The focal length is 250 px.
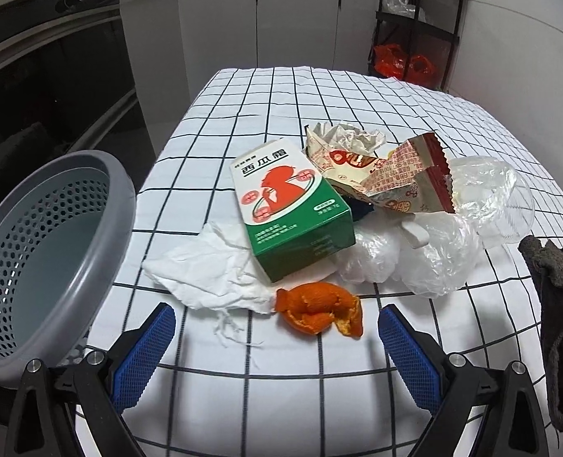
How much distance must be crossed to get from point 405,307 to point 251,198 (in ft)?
0.38

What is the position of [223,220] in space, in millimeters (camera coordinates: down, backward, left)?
(-6, -184, 43)

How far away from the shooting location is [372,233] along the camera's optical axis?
0.13 m

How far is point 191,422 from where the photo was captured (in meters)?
0.10

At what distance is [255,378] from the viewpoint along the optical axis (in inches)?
4.54

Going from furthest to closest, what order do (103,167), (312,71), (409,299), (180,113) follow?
(180,113)
(312,71)
(103,167)
(409,299)

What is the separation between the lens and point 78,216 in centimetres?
27.2

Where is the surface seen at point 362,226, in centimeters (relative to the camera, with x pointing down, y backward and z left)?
(-0.1, -13.8, -4.5)

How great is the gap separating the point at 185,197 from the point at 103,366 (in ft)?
0.52

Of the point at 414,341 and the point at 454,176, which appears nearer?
the point at 414,341

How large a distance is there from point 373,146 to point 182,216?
173 millimetres

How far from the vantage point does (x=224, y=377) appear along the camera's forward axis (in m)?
0.11

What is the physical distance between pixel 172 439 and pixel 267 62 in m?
1.27

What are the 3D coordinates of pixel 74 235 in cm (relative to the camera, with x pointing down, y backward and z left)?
(0.7, -27.6, 30.0)

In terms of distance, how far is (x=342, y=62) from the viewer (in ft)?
3.23

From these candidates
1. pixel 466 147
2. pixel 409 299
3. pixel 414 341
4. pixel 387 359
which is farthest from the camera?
pixel 466 147

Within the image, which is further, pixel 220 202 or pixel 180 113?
pixel 180 113

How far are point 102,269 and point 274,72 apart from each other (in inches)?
18.18

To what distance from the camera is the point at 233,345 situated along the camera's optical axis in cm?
12.6

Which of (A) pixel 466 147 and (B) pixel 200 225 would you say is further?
(A) pixel 466 147

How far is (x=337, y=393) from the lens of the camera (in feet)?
0.36

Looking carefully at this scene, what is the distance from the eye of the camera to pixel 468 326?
0.13 metres

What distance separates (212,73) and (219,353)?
125.0 centimetres
